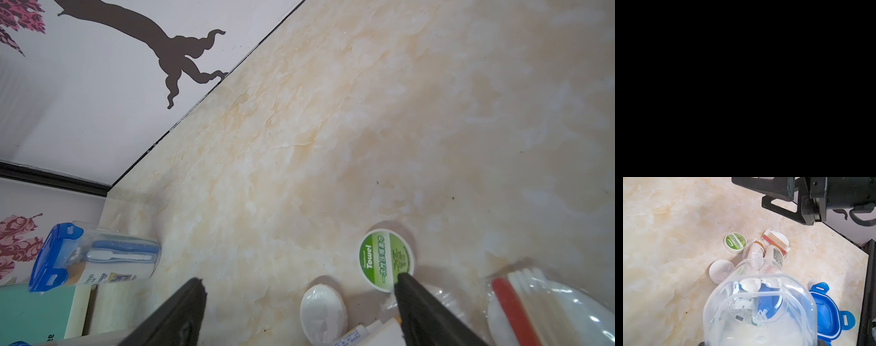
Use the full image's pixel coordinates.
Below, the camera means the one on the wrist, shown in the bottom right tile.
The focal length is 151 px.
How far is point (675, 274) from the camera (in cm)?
24.3
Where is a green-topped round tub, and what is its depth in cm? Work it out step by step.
Pixel: (735, 243)
Edge pixels: (724, 237), (744, 247)
Size in the image = √((744 − 724)² + (247 − 237)²) = 22 px
Physical size ≈ 4.5 cm
Depth = focal length × physical size / size in the image = 151 × 4.5 / 22 = 30.9 cm
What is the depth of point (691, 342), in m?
0.201
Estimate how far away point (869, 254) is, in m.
0.462
